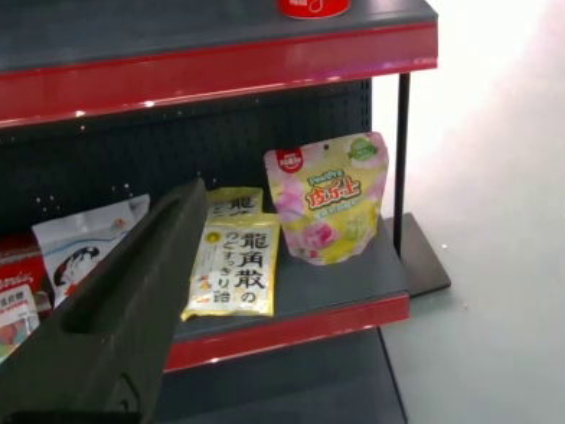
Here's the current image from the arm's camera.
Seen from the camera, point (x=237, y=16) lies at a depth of 43.3 cm.
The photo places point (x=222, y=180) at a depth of 89.4 cm.
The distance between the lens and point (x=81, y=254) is 77.0 cm.
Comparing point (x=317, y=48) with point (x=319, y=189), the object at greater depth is point (x=319, y=189).
